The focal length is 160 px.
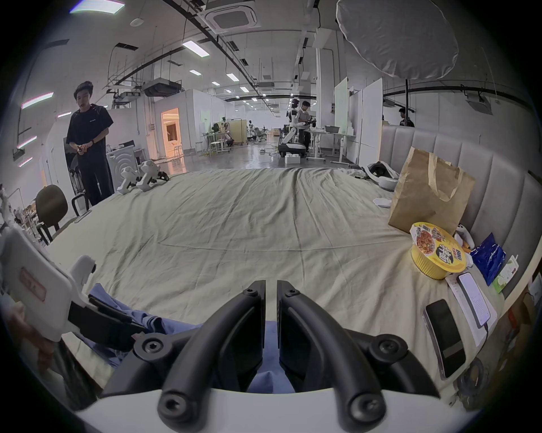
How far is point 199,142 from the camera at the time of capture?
19.142 ft

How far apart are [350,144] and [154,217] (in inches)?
165.64

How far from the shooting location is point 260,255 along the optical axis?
0.333 metres

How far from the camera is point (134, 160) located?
1.943m

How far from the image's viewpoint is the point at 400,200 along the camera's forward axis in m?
0.356

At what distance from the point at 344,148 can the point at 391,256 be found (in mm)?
4305

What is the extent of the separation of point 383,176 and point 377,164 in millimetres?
88

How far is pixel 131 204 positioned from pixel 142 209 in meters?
0.149

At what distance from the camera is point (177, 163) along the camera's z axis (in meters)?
4.534

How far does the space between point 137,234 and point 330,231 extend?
0.576 m

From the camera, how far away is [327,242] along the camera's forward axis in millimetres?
365

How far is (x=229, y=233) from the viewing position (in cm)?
40.3

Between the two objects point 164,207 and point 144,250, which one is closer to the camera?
point 144,250

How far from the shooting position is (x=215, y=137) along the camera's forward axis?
5.456 m

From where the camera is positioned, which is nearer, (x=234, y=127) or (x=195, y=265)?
(x=195, y=265)

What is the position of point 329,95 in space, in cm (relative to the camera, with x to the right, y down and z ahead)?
(200.6, -417.0, 423.8)

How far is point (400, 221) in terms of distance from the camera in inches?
14.84

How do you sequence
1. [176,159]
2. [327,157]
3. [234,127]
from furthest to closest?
1. [234,127]
2. [176,159]
3. [327,157]

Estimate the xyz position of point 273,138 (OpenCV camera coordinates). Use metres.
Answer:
(0.120, -3.205, 6.039)

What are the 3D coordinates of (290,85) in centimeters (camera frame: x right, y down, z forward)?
(84.0, -573.3, 542.3)

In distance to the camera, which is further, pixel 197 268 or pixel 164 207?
pixel 164 207

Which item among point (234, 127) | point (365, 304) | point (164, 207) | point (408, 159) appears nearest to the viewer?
point (365, 304)

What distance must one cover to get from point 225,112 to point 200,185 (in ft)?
23.113
